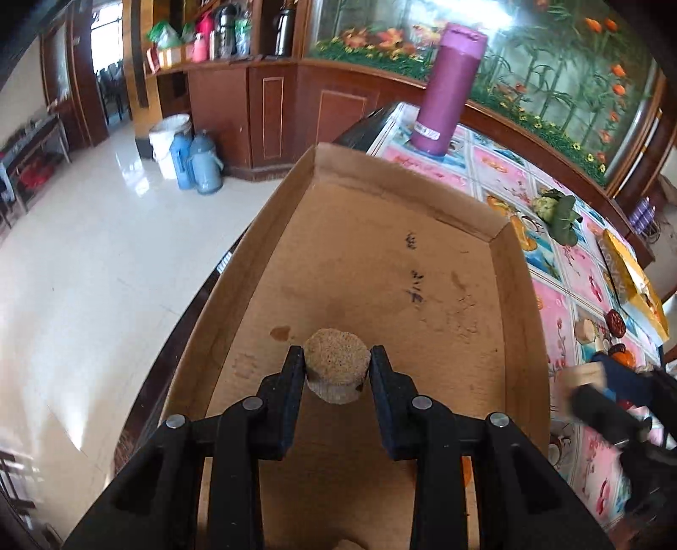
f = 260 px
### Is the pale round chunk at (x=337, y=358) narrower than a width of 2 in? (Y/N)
Y

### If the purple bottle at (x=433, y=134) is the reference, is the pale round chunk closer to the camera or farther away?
closer

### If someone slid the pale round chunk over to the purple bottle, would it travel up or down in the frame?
up

